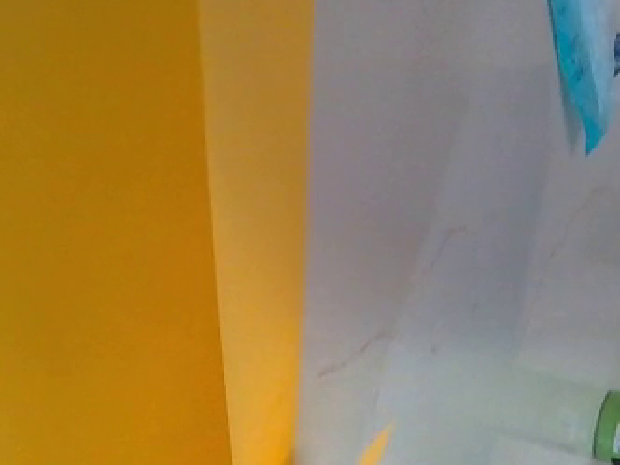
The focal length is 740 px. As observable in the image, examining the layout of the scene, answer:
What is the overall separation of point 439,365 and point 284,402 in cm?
9.5

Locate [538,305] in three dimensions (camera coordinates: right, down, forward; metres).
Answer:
(0.104, 0.034, 0.351)

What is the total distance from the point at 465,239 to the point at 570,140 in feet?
0.388

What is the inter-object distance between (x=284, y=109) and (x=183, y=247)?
0.043 meters

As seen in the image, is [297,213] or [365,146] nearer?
[297,213]

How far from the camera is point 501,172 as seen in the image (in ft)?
0.944

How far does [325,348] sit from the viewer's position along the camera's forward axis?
0.644 feet

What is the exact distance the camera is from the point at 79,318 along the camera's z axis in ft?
0.405

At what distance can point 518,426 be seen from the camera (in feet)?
1.156

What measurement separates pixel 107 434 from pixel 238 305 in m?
0.041

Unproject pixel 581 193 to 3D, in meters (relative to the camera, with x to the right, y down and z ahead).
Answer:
(0.135, -0.019, 0.387)

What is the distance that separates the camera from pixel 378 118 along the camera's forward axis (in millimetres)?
204

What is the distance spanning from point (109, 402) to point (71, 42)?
65 millimetres

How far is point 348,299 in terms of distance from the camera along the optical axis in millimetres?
203

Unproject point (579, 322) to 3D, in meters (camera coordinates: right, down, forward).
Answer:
(0.147, 0.050, 0.421)

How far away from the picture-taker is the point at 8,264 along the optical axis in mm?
110

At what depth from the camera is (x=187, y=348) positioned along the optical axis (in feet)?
0.487

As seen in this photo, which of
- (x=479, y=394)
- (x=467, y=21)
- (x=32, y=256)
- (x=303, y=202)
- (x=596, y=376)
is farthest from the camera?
(x=596, y=376)

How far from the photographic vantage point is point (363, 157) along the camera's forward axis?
200 mm

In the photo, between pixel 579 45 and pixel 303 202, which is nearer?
pixel 303 202

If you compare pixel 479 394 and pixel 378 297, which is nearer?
pixel 378 297

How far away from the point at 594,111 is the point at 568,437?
0.646ft

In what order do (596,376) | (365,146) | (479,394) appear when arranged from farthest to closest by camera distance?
1. (596,376)
2. (479,394)
3. (365,146)
